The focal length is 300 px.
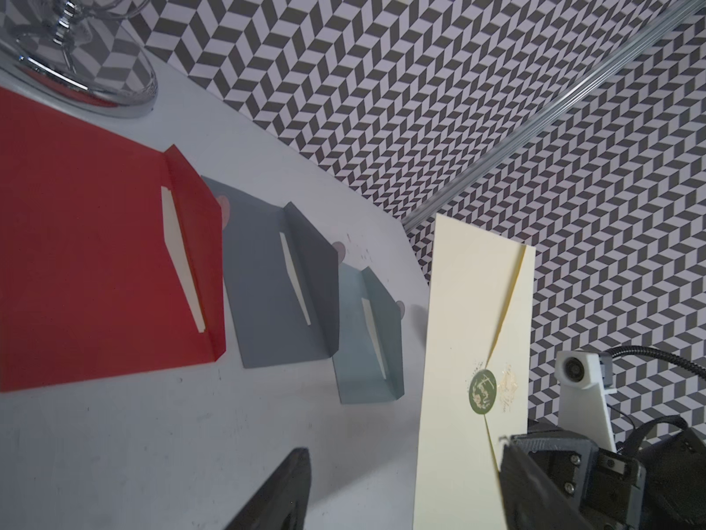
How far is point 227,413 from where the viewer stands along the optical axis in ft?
0.85

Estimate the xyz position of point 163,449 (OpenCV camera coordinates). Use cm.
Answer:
(-12.9, 12.0, 21.7)

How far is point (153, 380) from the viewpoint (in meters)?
0.24

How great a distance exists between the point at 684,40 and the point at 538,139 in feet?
1.05

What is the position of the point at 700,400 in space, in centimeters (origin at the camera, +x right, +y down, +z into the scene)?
(64.8, 23.4, 45.2)

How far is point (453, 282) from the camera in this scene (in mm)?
199

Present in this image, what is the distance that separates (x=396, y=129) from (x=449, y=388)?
59.5 centimetres

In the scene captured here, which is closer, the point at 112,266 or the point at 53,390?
the point at 53,390

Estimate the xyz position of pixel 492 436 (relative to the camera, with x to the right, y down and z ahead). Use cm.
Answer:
(10.3, 11.8, 19.8)

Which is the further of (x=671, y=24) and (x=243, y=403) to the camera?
(x=671, y=24)

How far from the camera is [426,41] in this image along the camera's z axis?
0.54 m

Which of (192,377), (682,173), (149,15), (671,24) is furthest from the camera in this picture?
(671,24)

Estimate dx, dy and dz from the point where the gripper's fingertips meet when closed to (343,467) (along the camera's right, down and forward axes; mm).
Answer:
(-22, 146, 215)

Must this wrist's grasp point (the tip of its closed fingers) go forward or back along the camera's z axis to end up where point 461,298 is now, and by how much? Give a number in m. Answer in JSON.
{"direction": "forward", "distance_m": 0.110}

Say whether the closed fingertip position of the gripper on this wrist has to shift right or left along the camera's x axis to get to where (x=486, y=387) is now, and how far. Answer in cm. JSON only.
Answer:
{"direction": "right", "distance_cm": 8.5}

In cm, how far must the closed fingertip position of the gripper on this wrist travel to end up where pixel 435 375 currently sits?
10.7

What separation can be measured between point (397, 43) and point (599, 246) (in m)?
0.58

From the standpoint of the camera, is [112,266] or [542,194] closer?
[112,266]

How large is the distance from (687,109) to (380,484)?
904 mm

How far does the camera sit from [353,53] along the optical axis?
1.718 feet

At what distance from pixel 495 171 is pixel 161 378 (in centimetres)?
84.8

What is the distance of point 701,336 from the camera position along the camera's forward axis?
18.57 inches

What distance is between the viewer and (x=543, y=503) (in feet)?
0.19

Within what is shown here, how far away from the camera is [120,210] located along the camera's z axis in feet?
0.96

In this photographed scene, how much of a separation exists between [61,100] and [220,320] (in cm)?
23.1

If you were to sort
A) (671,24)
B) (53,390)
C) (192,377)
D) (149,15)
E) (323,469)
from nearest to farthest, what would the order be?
(53,390)
(192,377)
(323,469)
(149,15)
(671,24)

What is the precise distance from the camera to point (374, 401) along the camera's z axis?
397 millimetres
